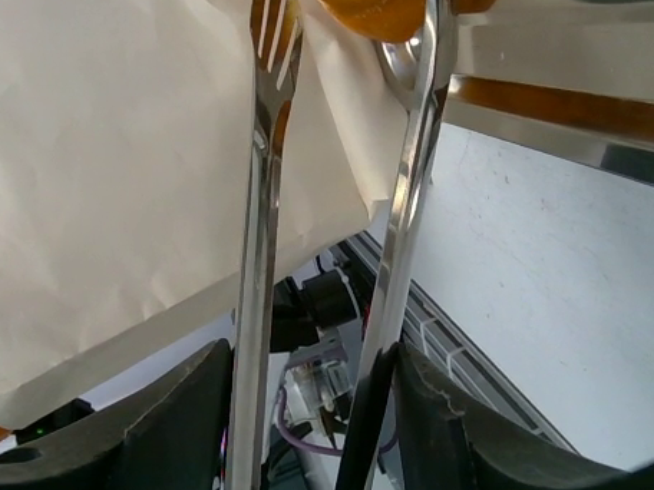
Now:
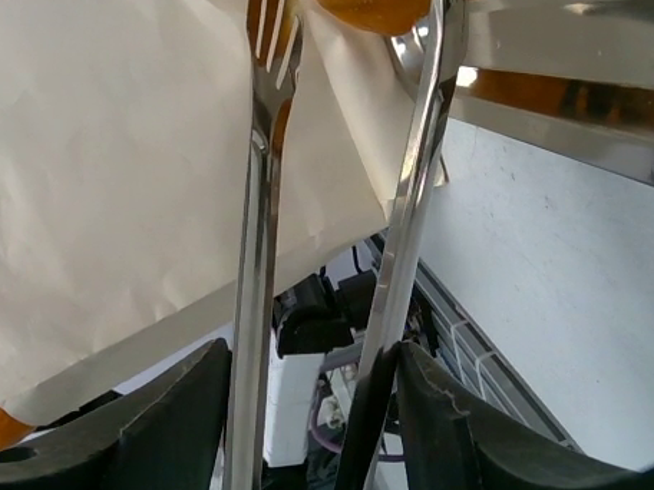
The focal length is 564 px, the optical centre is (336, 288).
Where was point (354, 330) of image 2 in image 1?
[320, 329]
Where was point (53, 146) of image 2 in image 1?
[43, 141]
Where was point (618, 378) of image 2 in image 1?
[607, 366]
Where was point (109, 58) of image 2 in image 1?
[104, 52]
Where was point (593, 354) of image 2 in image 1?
[581, 345]
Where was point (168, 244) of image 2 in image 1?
[159, 242]
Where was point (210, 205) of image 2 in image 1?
[202, 203]
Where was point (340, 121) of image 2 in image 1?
[330, 123]
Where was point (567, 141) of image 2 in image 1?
[578, 148]
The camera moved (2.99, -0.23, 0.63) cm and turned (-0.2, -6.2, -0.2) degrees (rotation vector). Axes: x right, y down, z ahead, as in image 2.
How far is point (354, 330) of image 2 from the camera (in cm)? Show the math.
Same point in image 1: (320, 329)
Lens distortion: small
With the camera's turn undone = (320, 329) rotated by (0.2, 6.2, 0.2) degrees = (381, 327)
Disparity in x = 381 - 354 = 27 px
Pixels from centre = 381 - 336 = 45 px
Depth = (focal length * move right - pixels from centre * move ahead) / disparity = (564 * 2.99 - 45 * 0.63) / 27 = (1686.36 - 28.35) / 27 = 1658.01 / 27 = 61.4 cm
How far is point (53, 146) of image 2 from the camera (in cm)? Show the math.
Same point in image 1: (43, 141)
Lens distortion: small
With the camera's turn undone = (43, 141) rotated by (0.2, 6.2, 0.2) degrees = (117, 145)
Disparity in x = 117 - 53 = 64 px
Pixels from centre = 117 - 336 = -219 px
Depth = (focal length * move right - pixels from centre * move ahead) / disparity = (564 * 2.99 - (-219) * 0.63) / 64 = (1686.36 - (-137.97)) / 64 = 1824.33 / 64 = 28.5 cm
